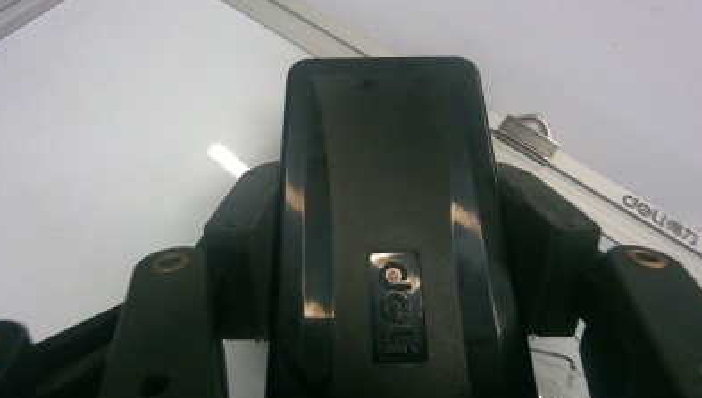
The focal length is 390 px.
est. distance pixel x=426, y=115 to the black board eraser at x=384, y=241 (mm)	33
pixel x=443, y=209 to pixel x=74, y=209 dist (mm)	104
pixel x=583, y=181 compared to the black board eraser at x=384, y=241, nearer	black board eraser at x=384, y=241
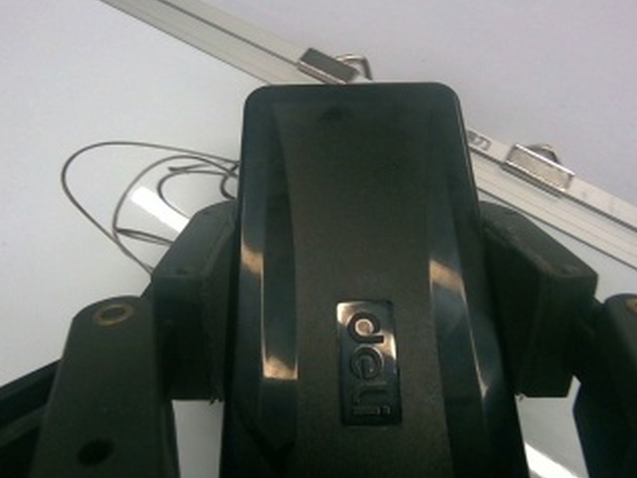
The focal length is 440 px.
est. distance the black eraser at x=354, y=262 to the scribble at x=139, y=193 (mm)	73
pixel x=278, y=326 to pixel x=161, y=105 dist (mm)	92
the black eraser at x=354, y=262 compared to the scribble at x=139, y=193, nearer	black eraser
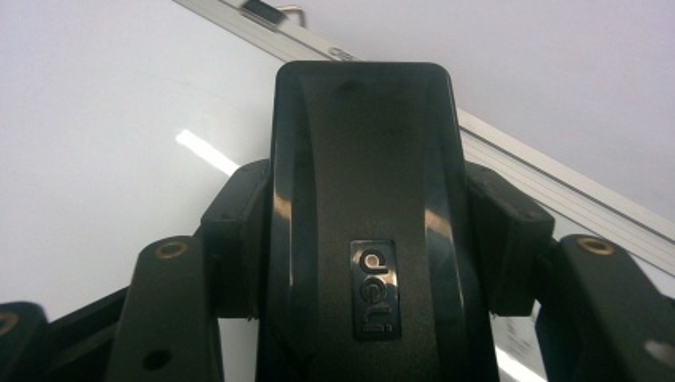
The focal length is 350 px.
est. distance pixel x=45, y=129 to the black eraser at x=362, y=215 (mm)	120
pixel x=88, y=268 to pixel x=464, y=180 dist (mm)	111
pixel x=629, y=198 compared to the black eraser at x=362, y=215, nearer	black eraser at x=362, y=215
